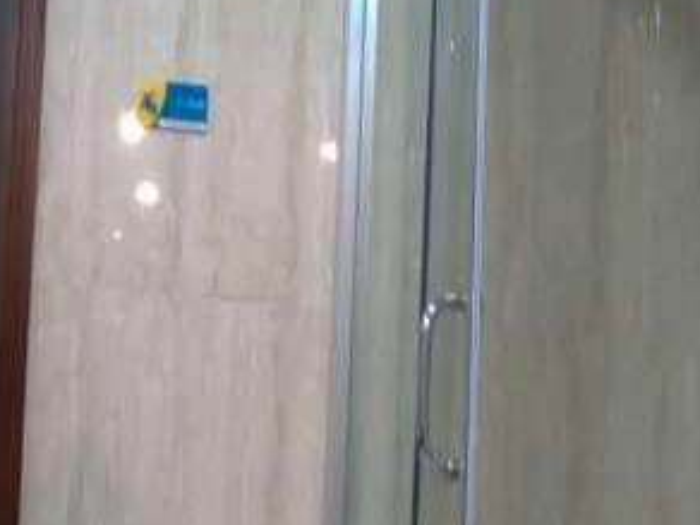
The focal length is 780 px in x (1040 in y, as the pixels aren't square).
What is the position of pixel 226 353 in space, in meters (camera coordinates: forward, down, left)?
(1.308, 0.116, 0.212)

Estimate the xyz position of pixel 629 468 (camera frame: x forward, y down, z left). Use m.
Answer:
(1.425, 0.273, -0.478)

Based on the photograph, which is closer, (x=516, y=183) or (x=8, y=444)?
(x=8, y=444)

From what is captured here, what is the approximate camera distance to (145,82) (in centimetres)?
133.0

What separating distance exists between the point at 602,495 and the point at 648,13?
0.646 m

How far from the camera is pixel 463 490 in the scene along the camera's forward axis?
888 mm

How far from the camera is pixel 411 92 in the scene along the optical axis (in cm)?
139.4

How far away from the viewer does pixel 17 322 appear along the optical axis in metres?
1.215

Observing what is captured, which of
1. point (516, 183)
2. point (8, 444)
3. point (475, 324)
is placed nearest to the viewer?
point (475, 324)

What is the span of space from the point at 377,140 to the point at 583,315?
1.399 ft

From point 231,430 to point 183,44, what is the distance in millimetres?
505

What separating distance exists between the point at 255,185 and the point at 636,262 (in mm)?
676

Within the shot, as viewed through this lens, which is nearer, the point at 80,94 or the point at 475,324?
the point at 475,324

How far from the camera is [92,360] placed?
4.119 feet

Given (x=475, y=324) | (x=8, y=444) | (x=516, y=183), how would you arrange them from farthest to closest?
(x=516, y=183) → (x=8, y=444) → (x=475, y=324)

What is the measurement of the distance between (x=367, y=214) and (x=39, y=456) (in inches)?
24.83

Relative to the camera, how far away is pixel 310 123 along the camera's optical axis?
4.554 feet

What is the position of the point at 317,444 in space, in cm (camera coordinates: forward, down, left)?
(132.6, 23.4, 5.8)

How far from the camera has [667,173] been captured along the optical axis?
149.7 centimetres

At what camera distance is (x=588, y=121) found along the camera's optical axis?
58.05 inches

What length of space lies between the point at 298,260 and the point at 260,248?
0.068 meters

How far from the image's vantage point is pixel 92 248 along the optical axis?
1.277 meters
